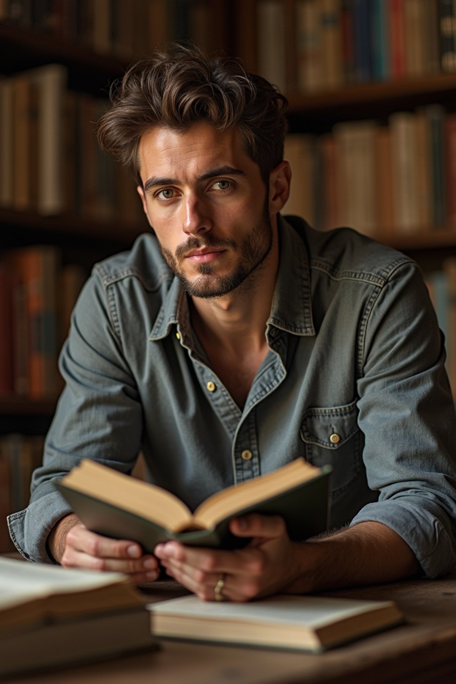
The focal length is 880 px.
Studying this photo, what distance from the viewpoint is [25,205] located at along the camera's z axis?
213 cm

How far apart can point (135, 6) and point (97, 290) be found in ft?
4.06

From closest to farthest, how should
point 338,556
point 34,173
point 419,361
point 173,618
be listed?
point 173,618 < point 338,556 < point 419,361 < point 34,173

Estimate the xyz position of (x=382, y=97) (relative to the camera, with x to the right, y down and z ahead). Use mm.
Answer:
(433, -687, 2461)

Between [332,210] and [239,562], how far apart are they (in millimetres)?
1779

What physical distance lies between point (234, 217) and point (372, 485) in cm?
47

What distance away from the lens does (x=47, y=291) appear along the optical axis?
220cm

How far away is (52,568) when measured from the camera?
2.61 feet

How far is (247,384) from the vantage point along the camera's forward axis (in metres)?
1.49

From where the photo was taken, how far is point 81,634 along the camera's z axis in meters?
0.71

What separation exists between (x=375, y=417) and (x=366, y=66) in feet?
4.87

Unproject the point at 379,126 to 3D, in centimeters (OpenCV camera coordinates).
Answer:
(45, -65, 263)

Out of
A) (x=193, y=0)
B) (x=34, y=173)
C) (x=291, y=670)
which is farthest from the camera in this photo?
(x=193, y=0)

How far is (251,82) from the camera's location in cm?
147

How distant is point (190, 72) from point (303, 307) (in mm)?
426

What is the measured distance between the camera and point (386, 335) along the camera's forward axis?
135 cm

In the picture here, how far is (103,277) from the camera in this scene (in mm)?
1540

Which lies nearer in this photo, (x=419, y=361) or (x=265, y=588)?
(x=265, y=588)

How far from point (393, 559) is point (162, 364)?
55 cm

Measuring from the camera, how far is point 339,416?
140 cm

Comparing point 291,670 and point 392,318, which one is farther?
point 392,318

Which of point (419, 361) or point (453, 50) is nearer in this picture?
point (419, 361)

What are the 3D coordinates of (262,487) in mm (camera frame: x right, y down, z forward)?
(31, 130, 784)
